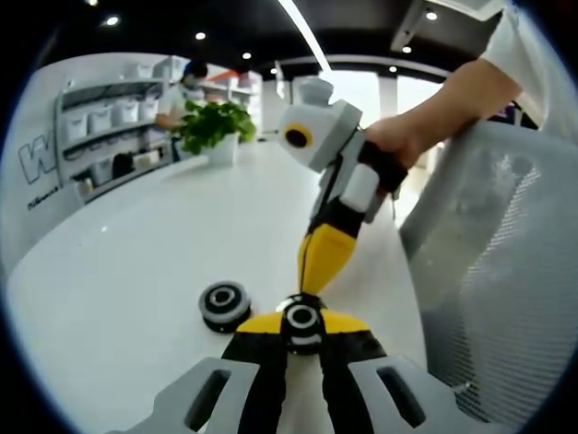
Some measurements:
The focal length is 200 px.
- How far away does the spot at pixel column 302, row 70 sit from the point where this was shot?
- 4.176 m
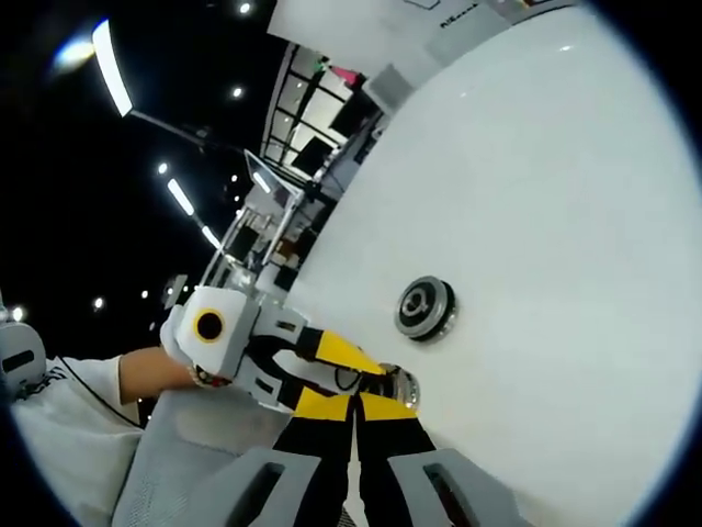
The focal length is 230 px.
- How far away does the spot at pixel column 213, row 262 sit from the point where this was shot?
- 4.597 m
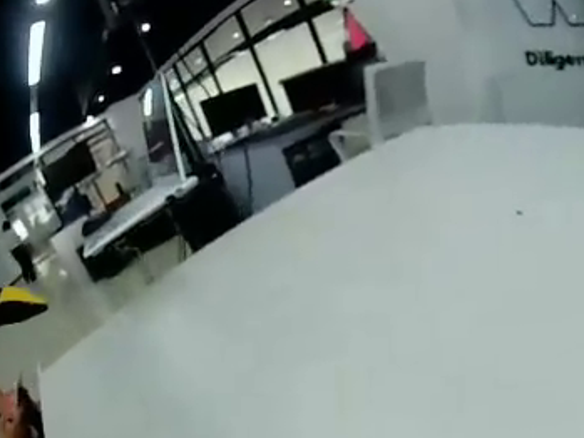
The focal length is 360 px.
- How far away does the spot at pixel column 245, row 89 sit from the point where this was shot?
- 2.666 m
